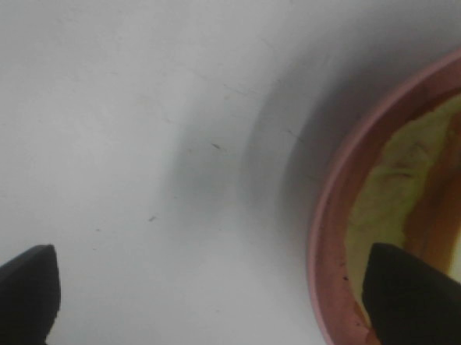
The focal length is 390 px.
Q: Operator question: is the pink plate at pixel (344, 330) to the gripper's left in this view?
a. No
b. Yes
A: a
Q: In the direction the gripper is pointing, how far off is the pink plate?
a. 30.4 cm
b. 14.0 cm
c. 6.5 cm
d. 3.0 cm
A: c
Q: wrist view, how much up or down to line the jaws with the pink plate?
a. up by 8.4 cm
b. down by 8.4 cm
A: b
